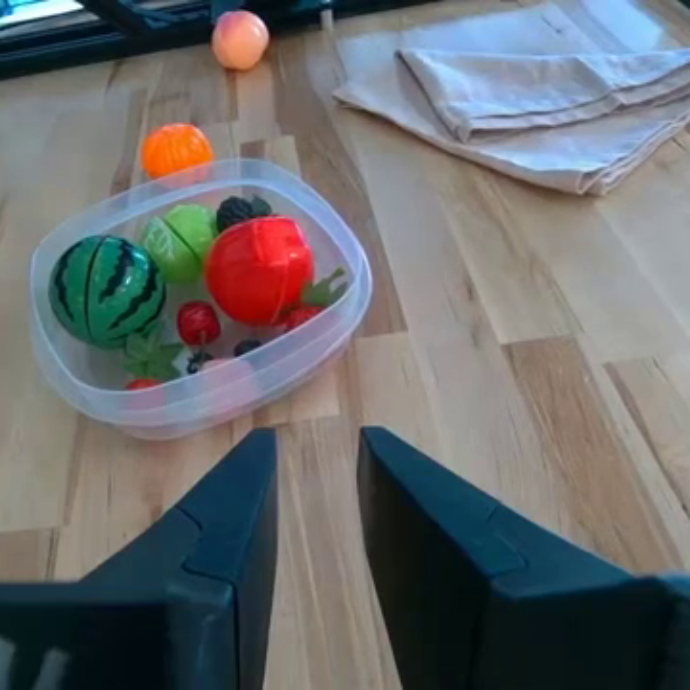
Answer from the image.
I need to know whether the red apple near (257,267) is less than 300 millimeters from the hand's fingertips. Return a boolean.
True
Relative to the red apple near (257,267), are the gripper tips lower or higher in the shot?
Lower
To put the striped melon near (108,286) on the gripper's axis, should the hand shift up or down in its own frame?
Down
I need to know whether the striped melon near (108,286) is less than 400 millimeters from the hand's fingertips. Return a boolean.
True
